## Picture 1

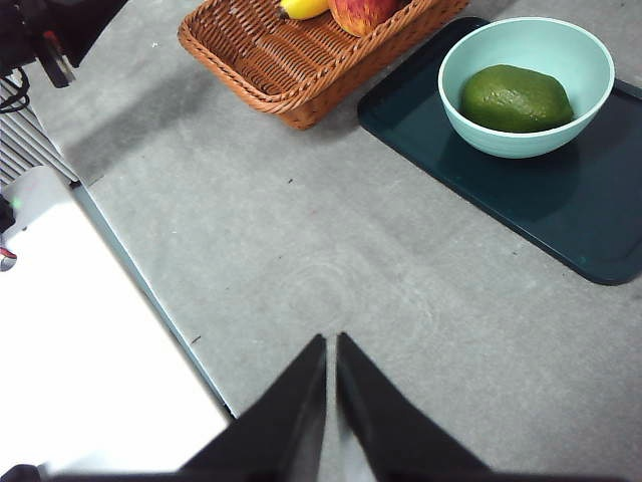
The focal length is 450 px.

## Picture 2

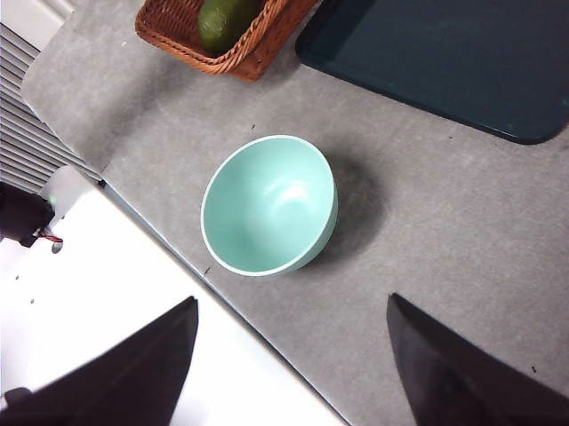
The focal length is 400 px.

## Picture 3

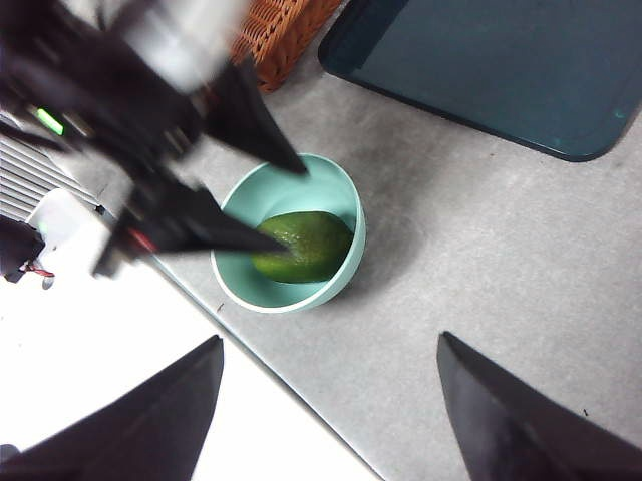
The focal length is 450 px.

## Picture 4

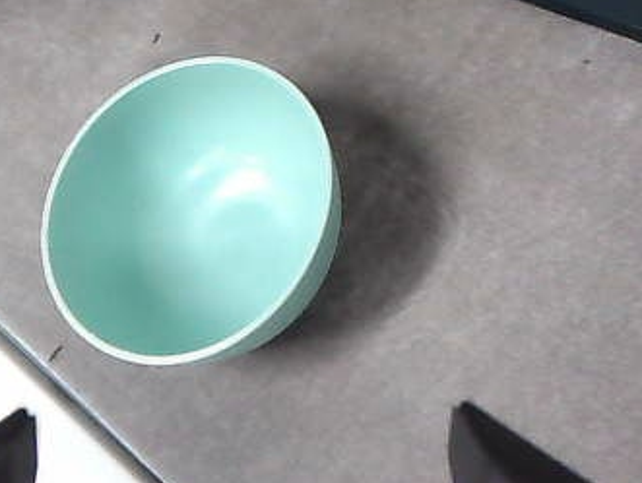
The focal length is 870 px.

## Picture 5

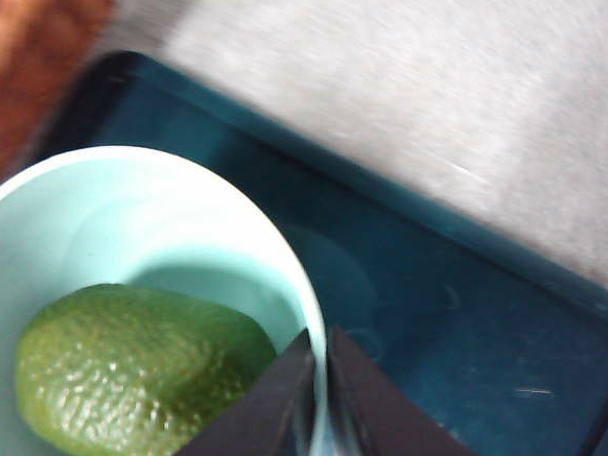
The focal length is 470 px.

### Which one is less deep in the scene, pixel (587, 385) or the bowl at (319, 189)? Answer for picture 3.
pixel (587, 385)

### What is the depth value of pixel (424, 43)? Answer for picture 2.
15 in

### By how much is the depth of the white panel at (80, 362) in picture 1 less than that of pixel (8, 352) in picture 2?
4 in

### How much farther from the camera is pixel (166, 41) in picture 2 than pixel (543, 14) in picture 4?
3 in

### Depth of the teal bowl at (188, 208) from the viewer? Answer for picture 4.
15 in

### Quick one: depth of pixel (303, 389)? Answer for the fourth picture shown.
13 in

